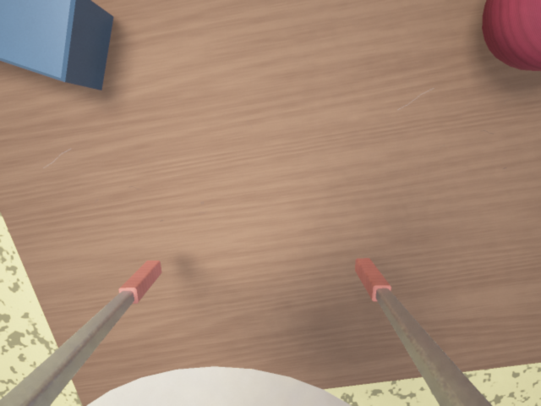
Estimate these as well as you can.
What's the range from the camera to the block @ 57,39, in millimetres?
121 millimetres from the camera.

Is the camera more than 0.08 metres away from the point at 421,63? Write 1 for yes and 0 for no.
1

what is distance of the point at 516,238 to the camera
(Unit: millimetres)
The camera is 178 millimetres from the point at 516,238.

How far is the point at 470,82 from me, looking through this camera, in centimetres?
I'd estimate 15.4 centimetres.

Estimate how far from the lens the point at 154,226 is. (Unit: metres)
0.176 metres from the camera.

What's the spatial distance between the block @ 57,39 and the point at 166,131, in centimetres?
About 6.0 centimetres apart.

